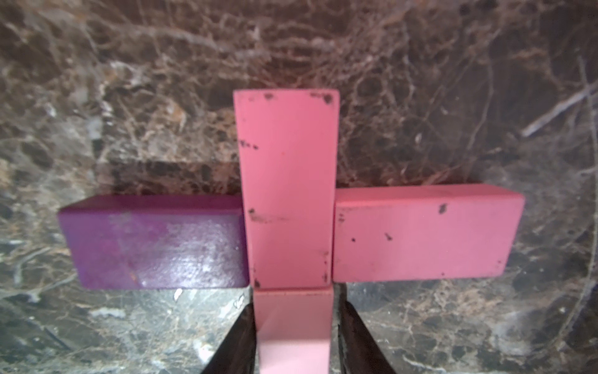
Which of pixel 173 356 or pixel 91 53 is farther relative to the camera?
pixel 173 356

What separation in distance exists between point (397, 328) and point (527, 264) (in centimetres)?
6.2

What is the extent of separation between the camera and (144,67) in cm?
6.7

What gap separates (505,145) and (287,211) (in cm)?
8.2

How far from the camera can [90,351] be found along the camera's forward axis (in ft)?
0.339

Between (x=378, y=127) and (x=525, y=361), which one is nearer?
(x=378, y=127)

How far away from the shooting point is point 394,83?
69 mm

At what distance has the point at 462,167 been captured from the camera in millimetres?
78

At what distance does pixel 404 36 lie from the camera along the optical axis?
0.215 feet

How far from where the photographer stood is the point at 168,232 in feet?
0.226

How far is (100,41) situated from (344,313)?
0.122 m

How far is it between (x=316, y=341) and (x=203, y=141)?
8.3cm

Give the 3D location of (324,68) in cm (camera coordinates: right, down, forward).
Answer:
(0.9, -3.7, 6.8)

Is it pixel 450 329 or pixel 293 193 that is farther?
pixel 450 329

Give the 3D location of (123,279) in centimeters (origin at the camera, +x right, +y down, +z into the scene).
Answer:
(-6.1, 2.9, 7.4)

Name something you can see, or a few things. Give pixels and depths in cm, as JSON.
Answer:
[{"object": "pink side block", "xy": [424, 233], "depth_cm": 7.0}, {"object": "purple block", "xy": [155, 243], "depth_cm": 7.0}, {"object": "pale block", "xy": [293, 340], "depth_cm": 8.2}]

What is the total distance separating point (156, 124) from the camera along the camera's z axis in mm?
72

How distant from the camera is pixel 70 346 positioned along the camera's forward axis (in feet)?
0.334
